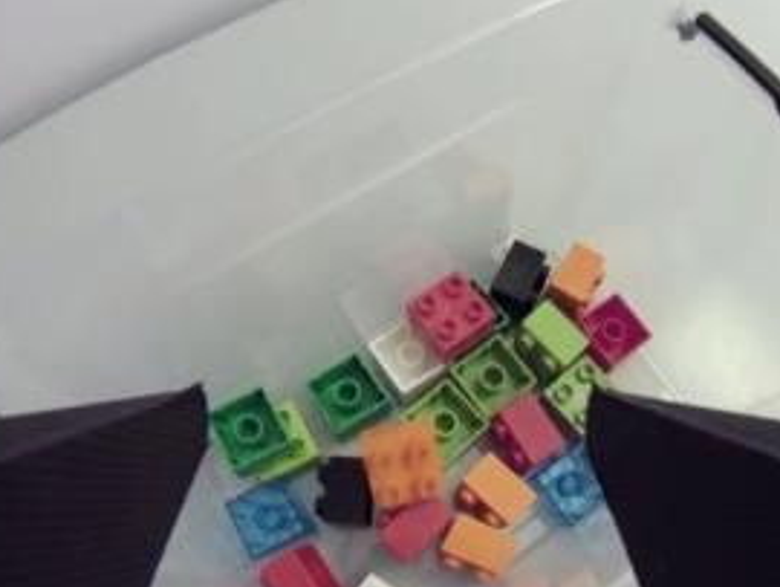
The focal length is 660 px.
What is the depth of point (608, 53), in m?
0.258
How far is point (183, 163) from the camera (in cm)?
40.9
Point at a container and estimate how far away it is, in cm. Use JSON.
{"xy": [567, 128], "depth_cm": 28.9}
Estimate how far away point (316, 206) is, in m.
0.229
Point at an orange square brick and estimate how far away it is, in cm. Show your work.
Location: (400, 446)
Opposite edges: (365, 470), (438, 456)
Apparent size = √((438 - 365)² + (470 - 456)²) = 74 px
Actual size ≈ 3.4 cm
Depth = focal length × actual size / apparent size = 660 × 3.4 / 74 = 30.3 cm
